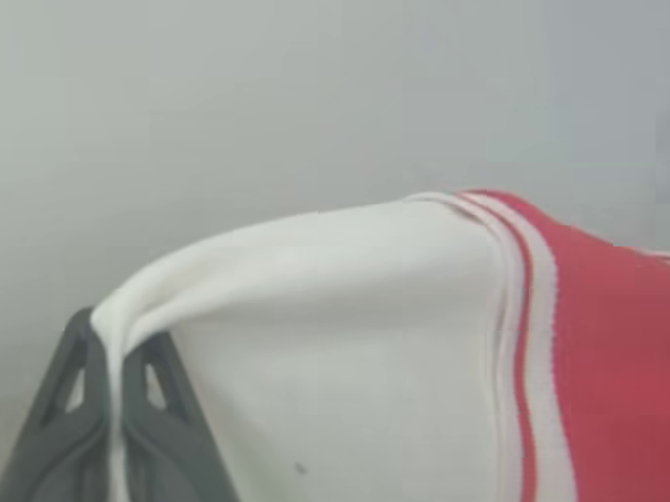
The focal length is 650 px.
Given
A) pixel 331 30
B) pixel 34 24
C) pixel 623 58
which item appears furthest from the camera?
pixel 623 58

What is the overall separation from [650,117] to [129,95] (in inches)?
20.68

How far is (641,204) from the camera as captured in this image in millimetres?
809

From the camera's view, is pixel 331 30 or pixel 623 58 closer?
pixel 331 30

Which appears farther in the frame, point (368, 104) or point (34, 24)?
point (368, 104)

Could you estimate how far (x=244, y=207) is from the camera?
1.930 feet

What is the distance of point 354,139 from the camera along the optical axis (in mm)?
605

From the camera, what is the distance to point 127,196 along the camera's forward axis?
0.53 m

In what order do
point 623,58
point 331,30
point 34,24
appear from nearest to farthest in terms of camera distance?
point 34,24, point 331,30, point 623,58

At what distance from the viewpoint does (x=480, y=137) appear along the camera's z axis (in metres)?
0.67

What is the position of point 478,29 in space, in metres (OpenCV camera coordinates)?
(0.115, -0.187, 0.607)

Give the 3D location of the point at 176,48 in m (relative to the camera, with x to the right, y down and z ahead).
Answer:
(-0.120, -0.158, 0.494)

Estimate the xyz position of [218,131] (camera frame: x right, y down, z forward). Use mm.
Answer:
(-96, -101, 542)

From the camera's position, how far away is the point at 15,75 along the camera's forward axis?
17.56 inches

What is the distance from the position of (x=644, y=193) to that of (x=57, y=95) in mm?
626

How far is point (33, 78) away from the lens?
1.487 ft

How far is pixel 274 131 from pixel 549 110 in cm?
27.2

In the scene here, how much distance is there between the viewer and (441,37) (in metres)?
0.59

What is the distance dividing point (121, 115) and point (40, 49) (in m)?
0.08

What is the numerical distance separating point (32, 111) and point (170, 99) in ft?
0.36

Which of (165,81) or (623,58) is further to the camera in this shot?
(623,58)

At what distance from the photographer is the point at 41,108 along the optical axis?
18.35 inches

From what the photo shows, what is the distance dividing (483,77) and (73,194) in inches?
14.72
